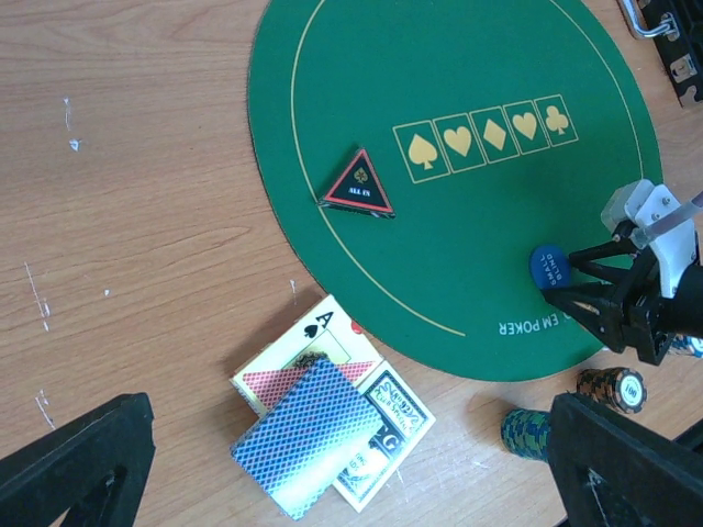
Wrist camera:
Query: In a 180-degree rotated copy of this photo, is the gripper to the right of the blue disc?
Result: Yes.
Query: Are both of these false from the camera's view: 'the blue disc is left of the gripper' and 'the gripper is right of the blue disc'?
Result: Yes.
